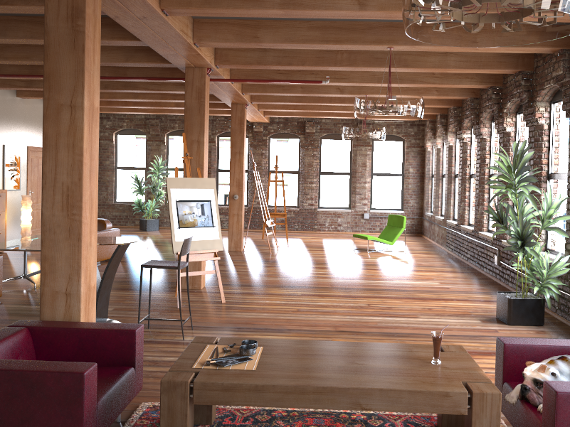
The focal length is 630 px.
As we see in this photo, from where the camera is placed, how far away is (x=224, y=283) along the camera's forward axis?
9354mm

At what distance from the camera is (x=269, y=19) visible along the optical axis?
7.08m

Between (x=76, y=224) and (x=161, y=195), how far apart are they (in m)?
13.3

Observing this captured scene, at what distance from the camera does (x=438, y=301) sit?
27.4 ft

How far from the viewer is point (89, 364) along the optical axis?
3399 millimetres

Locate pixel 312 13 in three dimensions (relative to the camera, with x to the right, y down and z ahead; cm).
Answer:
(25, -184, 572)

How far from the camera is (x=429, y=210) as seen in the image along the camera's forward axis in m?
17.2

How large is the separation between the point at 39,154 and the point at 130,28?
30.0 feet

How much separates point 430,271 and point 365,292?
2.52 m

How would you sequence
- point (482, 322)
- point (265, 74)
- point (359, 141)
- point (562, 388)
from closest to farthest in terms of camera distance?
1. point (562, 388)
2. point (482, 322)
3. point (265, 74)
4. point (359, 141)

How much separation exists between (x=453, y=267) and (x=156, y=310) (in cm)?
617

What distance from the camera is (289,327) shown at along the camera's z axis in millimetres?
6762

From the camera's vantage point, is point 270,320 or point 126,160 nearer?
point 270,320

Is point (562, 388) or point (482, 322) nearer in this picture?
point (562, 388)

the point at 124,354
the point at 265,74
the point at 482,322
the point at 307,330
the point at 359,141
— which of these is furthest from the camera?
the point at 359,141

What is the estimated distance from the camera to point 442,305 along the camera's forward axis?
813cm

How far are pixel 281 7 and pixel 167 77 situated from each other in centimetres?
489

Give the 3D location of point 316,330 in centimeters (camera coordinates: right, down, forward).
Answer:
(33, 123, 669)

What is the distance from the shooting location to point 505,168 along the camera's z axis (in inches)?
271

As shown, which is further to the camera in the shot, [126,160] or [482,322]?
[126,160]

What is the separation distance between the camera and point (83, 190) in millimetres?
4354

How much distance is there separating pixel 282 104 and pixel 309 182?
12.7ft

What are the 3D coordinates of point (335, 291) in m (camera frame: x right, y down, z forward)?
(0.71, 1.10, 8.92)
